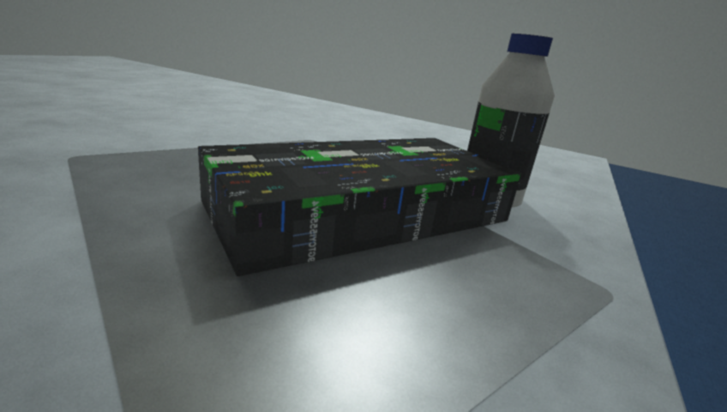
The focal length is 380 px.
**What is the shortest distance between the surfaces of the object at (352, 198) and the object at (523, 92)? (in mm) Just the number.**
5

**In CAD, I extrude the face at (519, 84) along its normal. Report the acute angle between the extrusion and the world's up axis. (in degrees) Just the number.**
60

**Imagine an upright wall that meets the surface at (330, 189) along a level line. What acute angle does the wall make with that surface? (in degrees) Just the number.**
89

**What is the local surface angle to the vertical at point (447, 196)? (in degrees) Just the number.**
0

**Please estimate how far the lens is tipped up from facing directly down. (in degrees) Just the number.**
66

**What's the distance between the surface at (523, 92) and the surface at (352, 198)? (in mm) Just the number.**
164

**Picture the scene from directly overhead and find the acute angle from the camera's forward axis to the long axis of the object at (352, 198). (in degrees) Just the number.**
57

